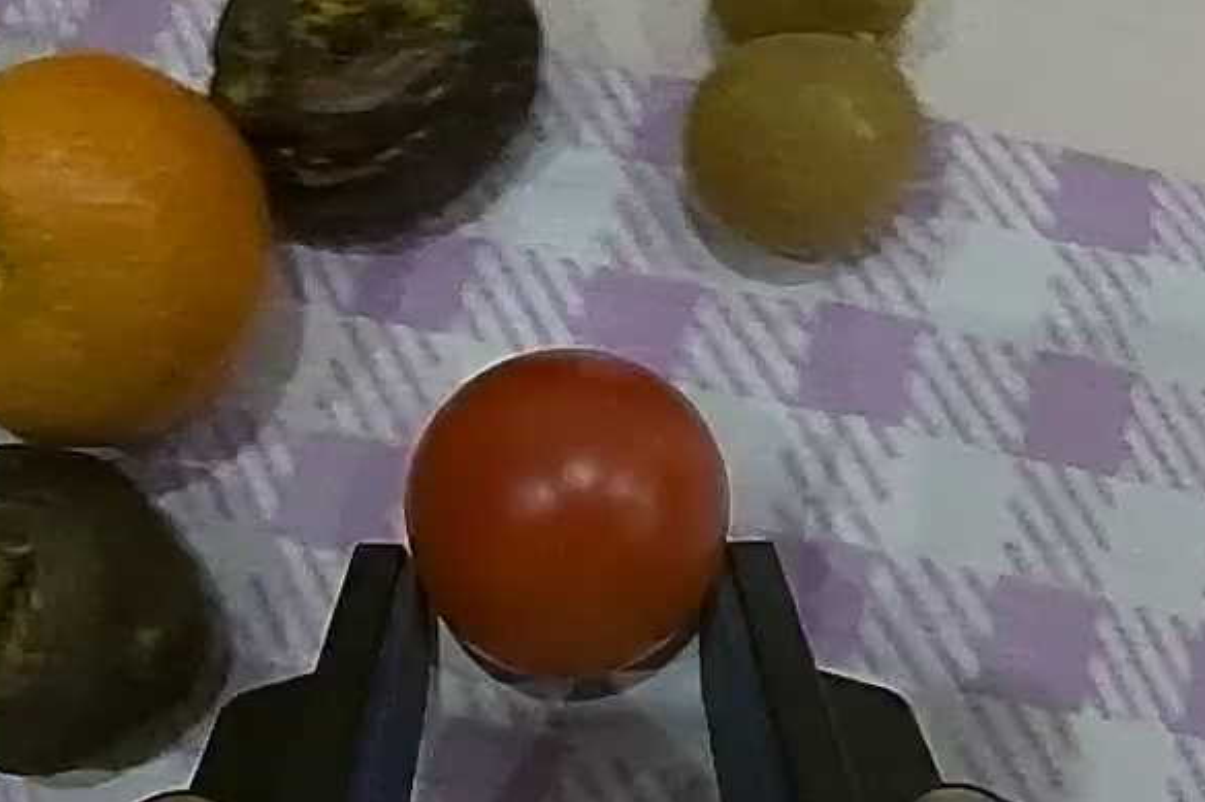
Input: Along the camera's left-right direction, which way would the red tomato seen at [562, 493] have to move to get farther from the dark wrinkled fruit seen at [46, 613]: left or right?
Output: right
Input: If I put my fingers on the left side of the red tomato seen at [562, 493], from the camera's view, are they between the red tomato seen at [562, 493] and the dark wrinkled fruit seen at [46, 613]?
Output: yes
